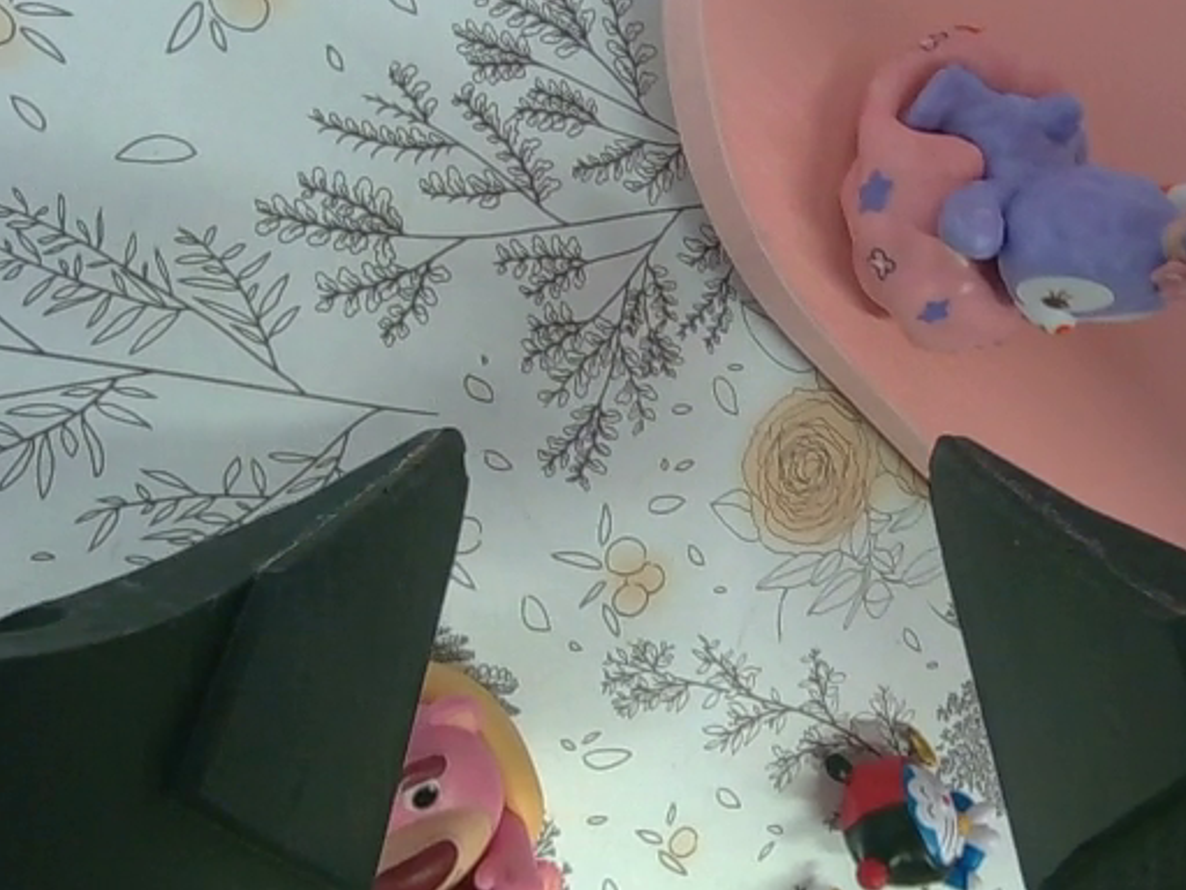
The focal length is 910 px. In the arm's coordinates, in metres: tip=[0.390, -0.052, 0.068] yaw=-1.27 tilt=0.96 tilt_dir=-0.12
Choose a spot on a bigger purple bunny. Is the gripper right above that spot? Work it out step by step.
Bigger purple bunny: at (1089, 244)
Going straight down, the gripper lands at: (583, 426)
Offset right in the image ≈ 0.055 m
Offset up in the image ≈ 0.034 m
Image right, in the arm's axes = (cos(yaw), sin(yaw)) = (cos(-1.27), sin(-1.27)) = (0.296, -0.955)
Image up, in the arm's axes = (-sin(yaw), cos(yaw)) = (0.955, 0.296)
Move = offset right · image right + offset up · image up = 0.055 · (0.296, -0.955) + 0.034 · (0.955, 0.296) = (0.049, -0.042) m
Target = tip + move = (0.390, -0.052) + (0.049, -0.042) = (0.439, -0.094) m
Length of the move = √(0.049² + (-0.042)²) = 0.065 m
Lined up (within 0.02 m)? 0.065 ≥ 0.02, so no
